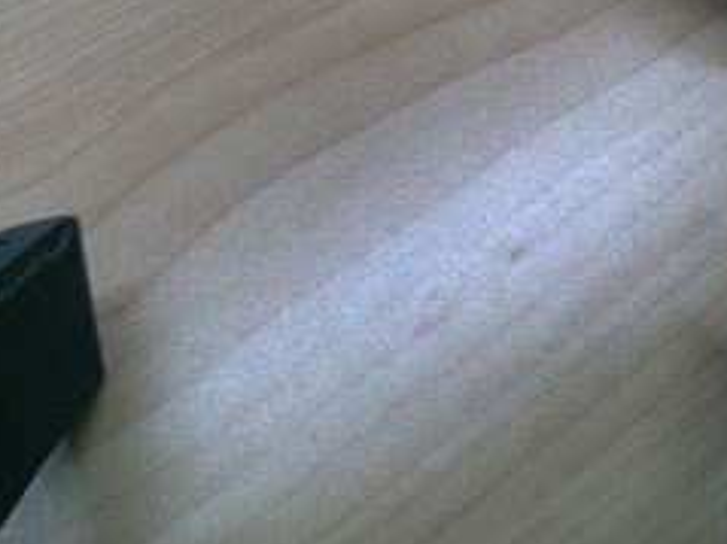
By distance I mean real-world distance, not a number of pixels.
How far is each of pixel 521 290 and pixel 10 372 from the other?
0.229 ft

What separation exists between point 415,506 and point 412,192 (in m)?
0.05

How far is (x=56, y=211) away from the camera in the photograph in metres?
0.11

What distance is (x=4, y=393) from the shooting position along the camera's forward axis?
6.8cm

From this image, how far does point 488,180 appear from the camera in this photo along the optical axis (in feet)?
0.36

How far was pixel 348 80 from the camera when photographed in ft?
0.38

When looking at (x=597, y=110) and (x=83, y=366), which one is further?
(x=597, y=110)

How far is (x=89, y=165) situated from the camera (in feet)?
0.36

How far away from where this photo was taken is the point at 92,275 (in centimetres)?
10.3

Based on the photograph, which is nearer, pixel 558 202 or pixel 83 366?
pixel 83 366

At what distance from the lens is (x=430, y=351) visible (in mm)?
99

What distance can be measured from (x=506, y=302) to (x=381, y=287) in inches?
0.76

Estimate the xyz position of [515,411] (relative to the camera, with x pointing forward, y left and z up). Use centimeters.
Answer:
(9.5, -2.2, -2.0)

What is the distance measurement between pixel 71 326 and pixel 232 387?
0.084 feet

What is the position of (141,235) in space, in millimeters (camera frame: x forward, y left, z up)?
(106, 35, 6)

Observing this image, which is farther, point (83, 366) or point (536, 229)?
point (536, 229)

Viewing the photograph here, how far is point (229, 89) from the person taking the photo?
116 mm

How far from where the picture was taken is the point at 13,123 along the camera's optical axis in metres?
0.11

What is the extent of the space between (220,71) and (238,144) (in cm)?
1.6

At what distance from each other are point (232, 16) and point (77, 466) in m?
0.08

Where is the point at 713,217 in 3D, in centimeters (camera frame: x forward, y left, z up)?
(10.6, -5.7, 0.9)
